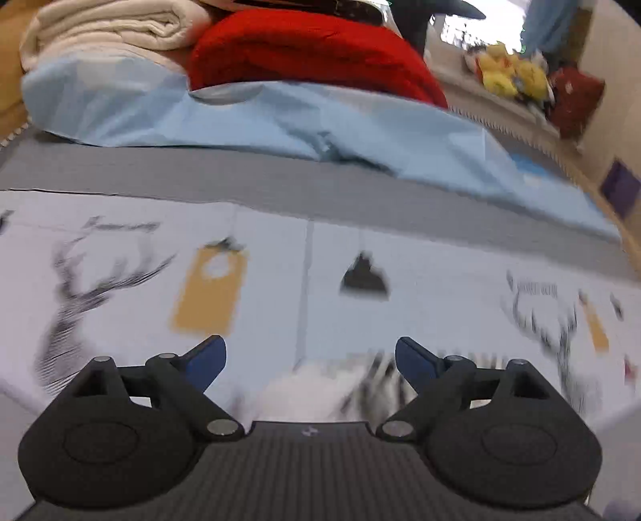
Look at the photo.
<question>is the red blanket at [313, 52] behind the spot at pixel [412, 417] depth-wise</question>
<answer>Yes</answer>
<question>What's farther from the viewpoint: the printed sheet at [280, 289] or the spot at pixel [190, 149]?</question>
<answer>The spot at pixel [190, 149]</answer>
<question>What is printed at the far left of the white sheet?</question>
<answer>It is a grey deer head with large antlers.</answer>
<question>What's the z-distance of the pale blue cover at [280, 116] from the camera?</question>
<answer>0.528 meters</answer>
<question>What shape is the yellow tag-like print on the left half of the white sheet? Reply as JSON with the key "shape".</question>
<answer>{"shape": "roughly rectangular"}</answer>
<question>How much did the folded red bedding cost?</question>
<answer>Can't tell from the photo.</answer>
